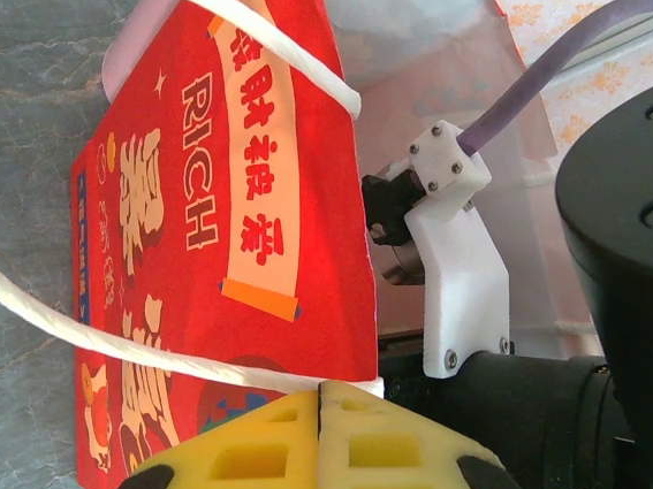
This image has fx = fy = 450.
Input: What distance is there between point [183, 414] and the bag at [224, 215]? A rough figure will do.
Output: Around 8cm.
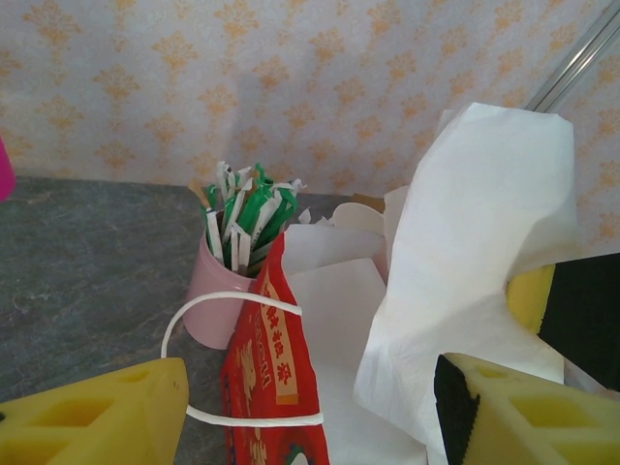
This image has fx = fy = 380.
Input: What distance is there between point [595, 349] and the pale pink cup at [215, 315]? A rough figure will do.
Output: Around 36cm.
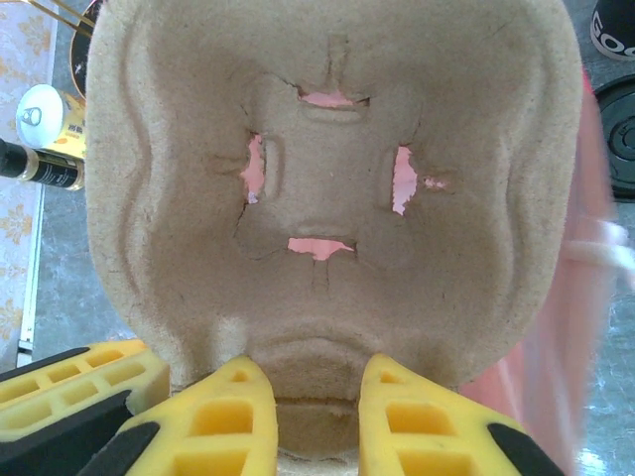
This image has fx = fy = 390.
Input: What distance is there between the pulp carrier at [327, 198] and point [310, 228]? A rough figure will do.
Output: Around 1cm.
